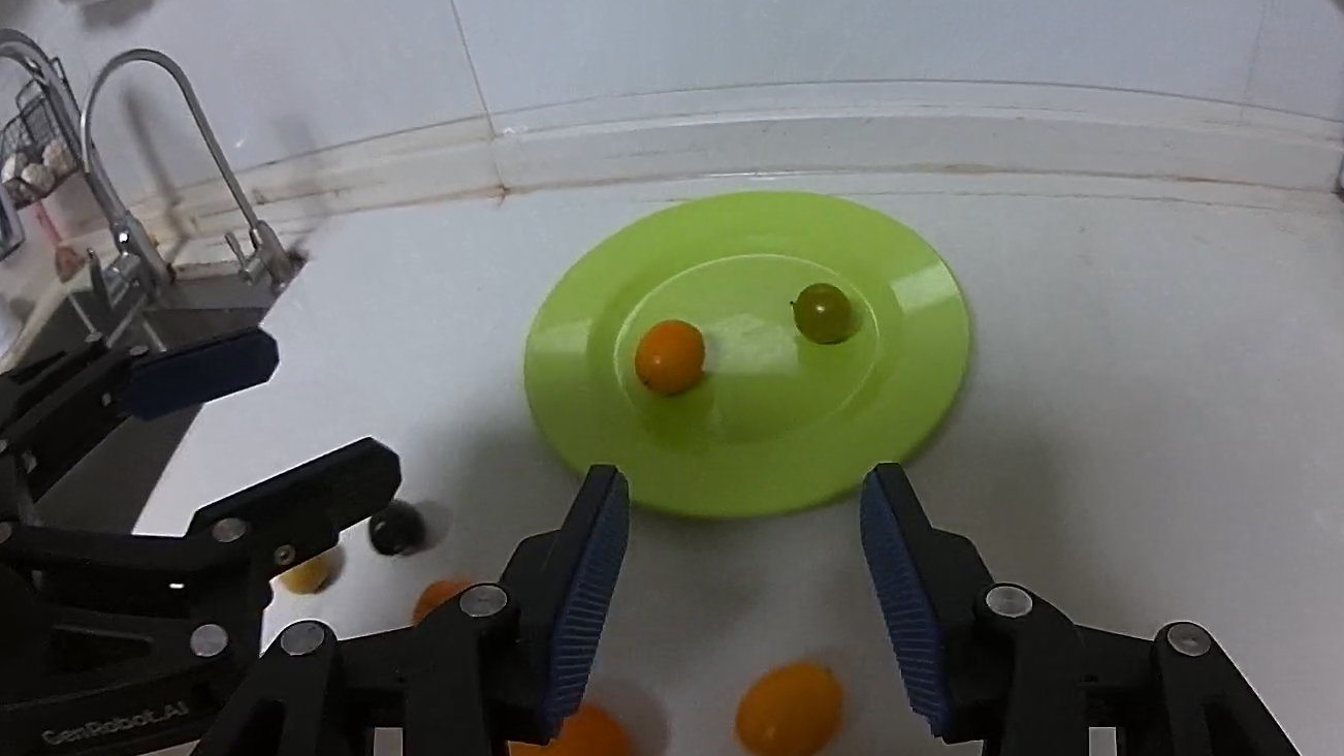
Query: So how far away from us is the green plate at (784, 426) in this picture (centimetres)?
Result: Its depth is about 28cm.
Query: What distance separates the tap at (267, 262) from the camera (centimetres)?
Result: The camera is 44cm from the tap at (267, 262).
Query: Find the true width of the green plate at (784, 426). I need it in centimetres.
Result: 21cm
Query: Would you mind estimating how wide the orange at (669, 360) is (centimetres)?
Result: Approximately 3cm.
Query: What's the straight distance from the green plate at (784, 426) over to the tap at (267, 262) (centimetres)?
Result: roughly 47cm
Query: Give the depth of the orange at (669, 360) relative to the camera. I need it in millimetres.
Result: It's 282mm away.
